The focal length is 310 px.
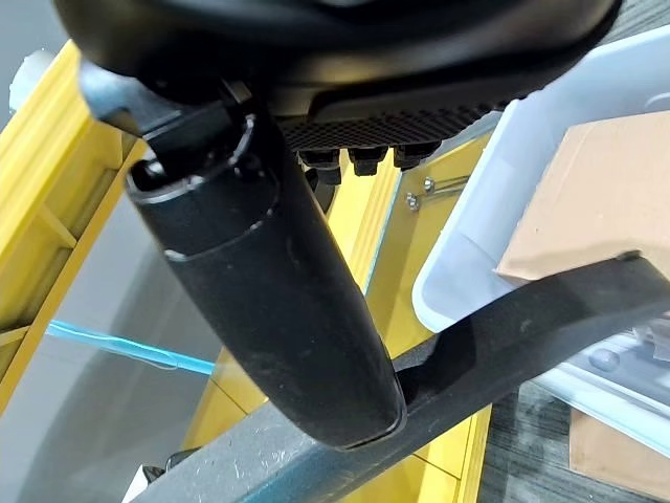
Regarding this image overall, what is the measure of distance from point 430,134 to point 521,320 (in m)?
0.08

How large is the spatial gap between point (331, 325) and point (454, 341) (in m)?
0.06

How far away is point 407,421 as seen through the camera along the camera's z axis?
0.328 ft

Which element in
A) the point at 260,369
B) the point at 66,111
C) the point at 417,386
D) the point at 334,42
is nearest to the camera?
the point at 334,42

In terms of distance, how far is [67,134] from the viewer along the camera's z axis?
293 millimetres

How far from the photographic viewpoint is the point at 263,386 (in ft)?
0.23

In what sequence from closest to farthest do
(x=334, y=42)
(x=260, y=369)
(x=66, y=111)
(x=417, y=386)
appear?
1. (x=334, y=42)
2. (x=260, y=369)
3. (x=417, y=386)
4. (x=66, y=111)

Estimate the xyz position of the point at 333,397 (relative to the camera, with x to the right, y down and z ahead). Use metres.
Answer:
(0.000, 0.032, 0.074)

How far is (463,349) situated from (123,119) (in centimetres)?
11.0

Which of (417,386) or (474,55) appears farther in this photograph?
(417,386)

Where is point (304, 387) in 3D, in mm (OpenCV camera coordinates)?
(-7, 28, 71)

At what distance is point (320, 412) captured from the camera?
7.6 centimetres

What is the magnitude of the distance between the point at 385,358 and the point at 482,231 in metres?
0.35

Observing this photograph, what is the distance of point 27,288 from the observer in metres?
0.32

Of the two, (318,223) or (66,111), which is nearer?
(318,223)

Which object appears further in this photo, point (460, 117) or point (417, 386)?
point (417, 386)

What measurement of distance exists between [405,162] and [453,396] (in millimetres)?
80

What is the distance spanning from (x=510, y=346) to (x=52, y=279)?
427 mm

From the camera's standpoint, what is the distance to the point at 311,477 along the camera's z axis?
9.8 centimetres

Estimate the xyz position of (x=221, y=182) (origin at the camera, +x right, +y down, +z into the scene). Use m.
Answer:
(-0.018, -0.012, 0.049)

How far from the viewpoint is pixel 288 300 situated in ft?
0.20

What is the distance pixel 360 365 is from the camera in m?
0.07

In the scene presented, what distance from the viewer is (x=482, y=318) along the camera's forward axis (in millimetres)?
115
